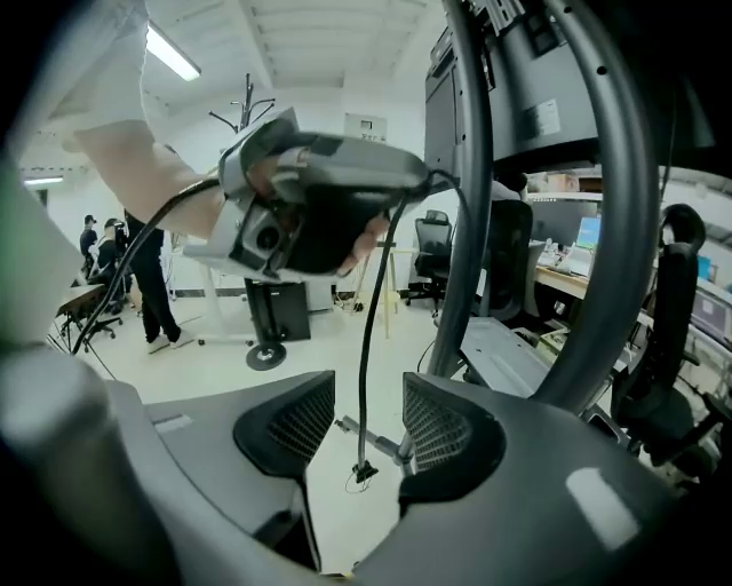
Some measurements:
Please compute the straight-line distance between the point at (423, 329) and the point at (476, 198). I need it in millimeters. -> The distance separating the point at (423, 329) and the point at (476, 198) is roughly 1469 mm.
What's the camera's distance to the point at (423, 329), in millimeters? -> Measured from the camera, the point at (423, 329) is 1547 mm away.
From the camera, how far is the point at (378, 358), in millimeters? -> Looking through the camera, the point at (378, 358) is about 1167 mm away.
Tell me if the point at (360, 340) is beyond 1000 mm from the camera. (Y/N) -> Y
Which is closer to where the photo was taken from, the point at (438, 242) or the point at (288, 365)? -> Depth-wise, of the point at (438, 242) and the point at (288, 365), the nearer is the point at (288, 365).
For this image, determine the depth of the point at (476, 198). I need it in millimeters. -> Looking through the camera, the point at (476, 198) is about 212 mm away.
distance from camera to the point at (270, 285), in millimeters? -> The point at (270, 285) sits 1127 mm from the camera.
